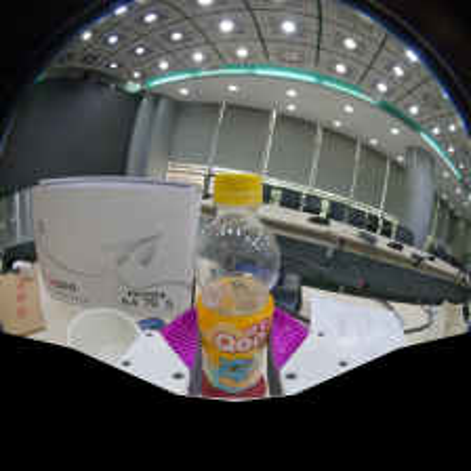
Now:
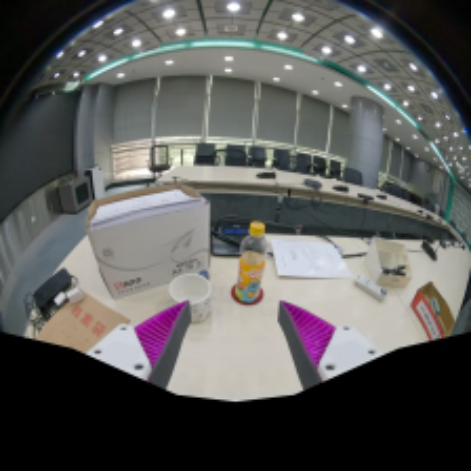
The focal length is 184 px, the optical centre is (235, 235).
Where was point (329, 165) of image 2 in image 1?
[381, 224]
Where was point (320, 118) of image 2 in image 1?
[377, 172]
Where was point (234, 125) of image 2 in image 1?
[293, 168]
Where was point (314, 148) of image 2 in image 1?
[369, 204]
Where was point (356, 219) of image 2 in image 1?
[403, 284]
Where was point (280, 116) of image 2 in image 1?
[339, 166]
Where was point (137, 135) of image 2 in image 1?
[195, 159]
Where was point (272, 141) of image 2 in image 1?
[329, 192]
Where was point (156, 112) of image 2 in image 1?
[217, 140]
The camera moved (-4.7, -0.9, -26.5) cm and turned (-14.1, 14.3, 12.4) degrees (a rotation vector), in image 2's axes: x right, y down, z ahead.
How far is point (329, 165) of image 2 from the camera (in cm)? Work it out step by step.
Match in image 1: (381, 224)
Lens distortion: too large to triangulate
Depth ≈ 537.1 cm
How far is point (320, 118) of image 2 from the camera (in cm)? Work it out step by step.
Match in image 1: (377, 172)
Lens distortion: too large to triangulate
Depth ≈ 467.2 cm
